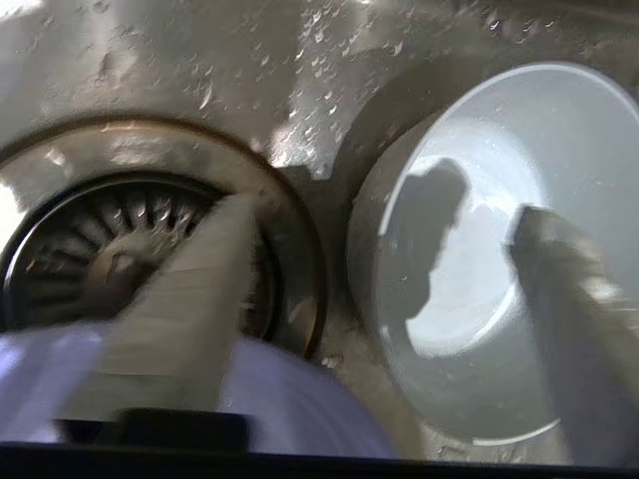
(1) The surface at <496, 237> and the surface at <249, 45>: which is further from the camera?
Solution: The surface at <496, 237>
(2) Range to the surface at <181, 171> (centimeters)? No need to be exact.
Solution: 14 centimeters
(3) I'd like the distance from the camera to the surface at <202, 99>. Report lengths in centimeters. No need to be exact.
Solution: 13 centimeters
(4) Of the two, the surface at <558, 159> and the surface at <76, 161>, which is closest to the camera?
Solution: The surface at <76, 161>
(5) 9 centimeters: is the surface at <536, 28> farther than that from the camera?
Solution: Yes
(6) Report the point-to-point distance between the surface at <202, 99> and the surface at <76, 161>. Report lengths in centimeters. No need to be exact.
Solution: 4 centimeters
